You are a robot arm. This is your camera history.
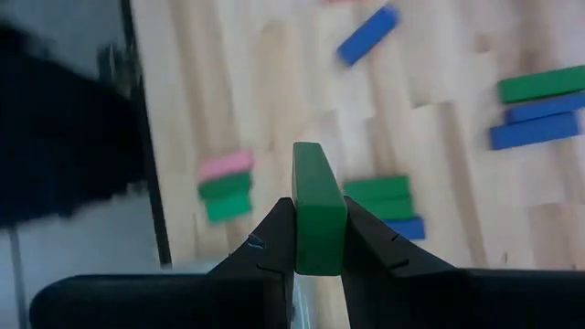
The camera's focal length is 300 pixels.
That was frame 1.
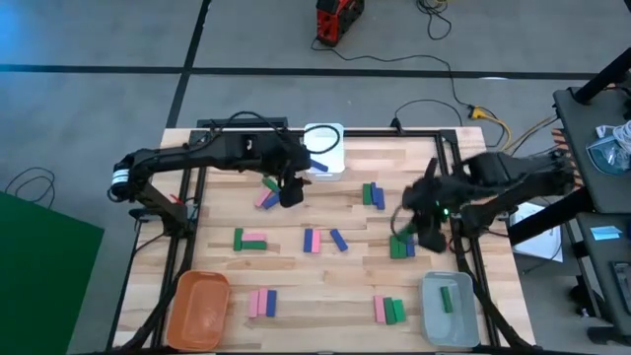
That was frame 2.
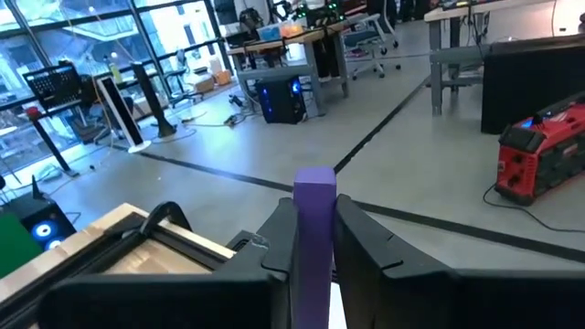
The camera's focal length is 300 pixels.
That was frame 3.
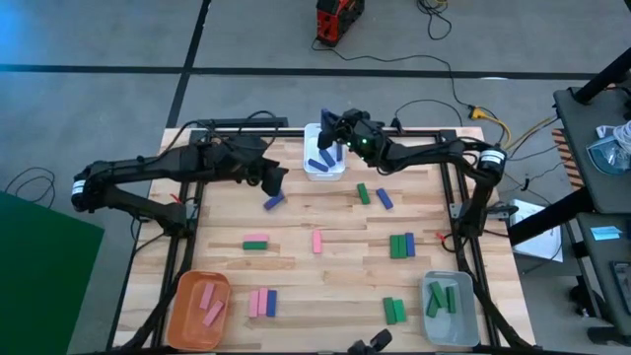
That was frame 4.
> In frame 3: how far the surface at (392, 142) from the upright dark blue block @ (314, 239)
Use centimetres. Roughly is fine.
It comes to 242 cm.
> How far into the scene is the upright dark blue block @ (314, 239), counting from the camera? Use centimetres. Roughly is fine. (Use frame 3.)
That's 10 cm.
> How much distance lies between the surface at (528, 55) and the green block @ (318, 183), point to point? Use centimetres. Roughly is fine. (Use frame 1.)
Approximately 34 cm.
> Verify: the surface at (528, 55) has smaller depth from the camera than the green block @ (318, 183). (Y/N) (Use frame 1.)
N
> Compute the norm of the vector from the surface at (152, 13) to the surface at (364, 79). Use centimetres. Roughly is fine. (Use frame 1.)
Around 33 cm, point to point.
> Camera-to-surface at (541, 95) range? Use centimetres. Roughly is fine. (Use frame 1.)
Roughly 30 cm from the viewpoint.
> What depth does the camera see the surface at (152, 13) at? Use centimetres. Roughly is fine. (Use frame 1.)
Roughly 44 cm.
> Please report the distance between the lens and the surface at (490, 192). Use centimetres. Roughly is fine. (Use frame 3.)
That's 161 cm.
